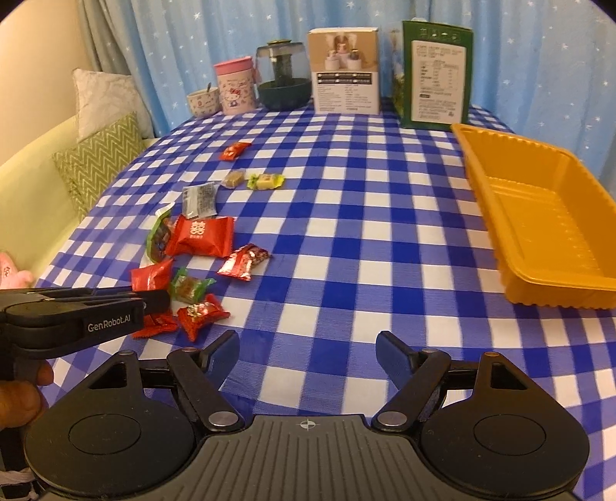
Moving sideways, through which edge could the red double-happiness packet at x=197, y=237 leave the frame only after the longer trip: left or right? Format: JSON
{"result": "right"}
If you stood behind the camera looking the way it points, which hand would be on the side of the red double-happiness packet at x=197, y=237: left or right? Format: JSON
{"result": "left"}
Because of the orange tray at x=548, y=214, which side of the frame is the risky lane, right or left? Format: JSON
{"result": "right"}
